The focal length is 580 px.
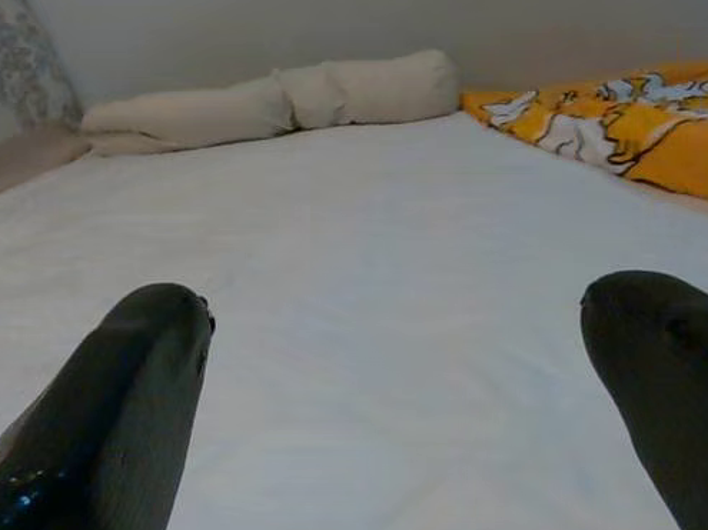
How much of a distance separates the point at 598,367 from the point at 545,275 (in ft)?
1.382

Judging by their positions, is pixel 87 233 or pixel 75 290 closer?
pixel 75 290

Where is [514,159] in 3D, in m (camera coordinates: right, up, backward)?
(0.235, 0.155, -0.856)

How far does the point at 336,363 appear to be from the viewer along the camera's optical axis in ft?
1.389

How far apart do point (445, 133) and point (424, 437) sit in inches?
31.68

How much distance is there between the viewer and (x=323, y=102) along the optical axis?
123.3 cm

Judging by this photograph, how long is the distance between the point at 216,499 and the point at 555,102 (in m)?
0.925

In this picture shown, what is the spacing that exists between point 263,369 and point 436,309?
0.489 ft

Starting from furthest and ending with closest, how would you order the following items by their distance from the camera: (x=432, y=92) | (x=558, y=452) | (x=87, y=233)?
(x=432, y=92)
(x=87, y=233)
(x=558, y=452)

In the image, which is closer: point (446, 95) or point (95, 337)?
point (95, 337)

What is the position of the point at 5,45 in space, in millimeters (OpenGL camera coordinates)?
(-797, 503, -1328)

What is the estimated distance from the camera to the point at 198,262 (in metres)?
0.645

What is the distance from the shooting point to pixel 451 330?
0.441 m

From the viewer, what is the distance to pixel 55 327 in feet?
1.771

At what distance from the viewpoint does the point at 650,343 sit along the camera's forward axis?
82 mm

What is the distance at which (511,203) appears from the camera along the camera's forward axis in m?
0.690

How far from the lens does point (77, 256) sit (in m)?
0.723

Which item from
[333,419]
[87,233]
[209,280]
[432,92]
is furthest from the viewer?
[432,92]

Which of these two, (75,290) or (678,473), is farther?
(75,290)

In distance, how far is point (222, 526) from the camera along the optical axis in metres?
0.298

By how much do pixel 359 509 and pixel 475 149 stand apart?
733 millimetres

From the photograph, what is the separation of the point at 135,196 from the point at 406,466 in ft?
2.525

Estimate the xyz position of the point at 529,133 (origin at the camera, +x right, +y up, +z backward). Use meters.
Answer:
(0.282, 0.211, -0.933)
